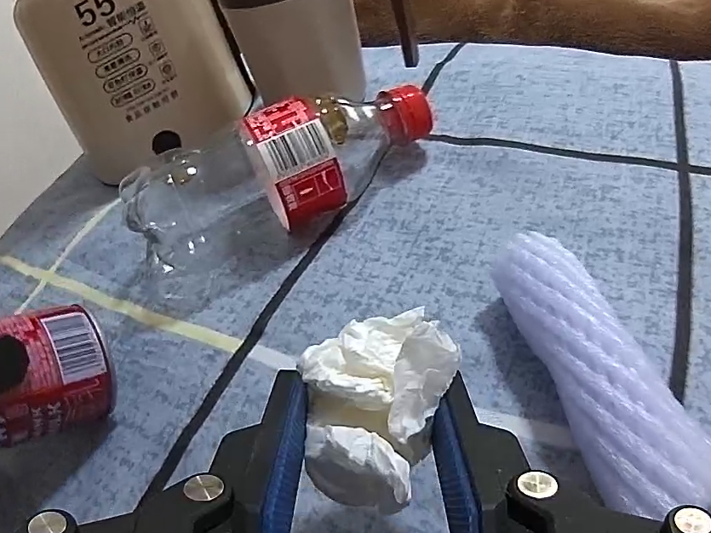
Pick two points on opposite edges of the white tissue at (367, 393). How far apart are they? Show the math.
True span ≈ 4.4 cm
Edge pixels: (329, 497), (396, 315)
Span in the image = √((396 − 329)² + (497 − 315)²) = 194 px
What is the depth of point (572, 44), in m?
0.439
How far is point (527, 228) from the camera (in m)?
0.224
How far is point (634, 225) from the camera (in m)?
0.208
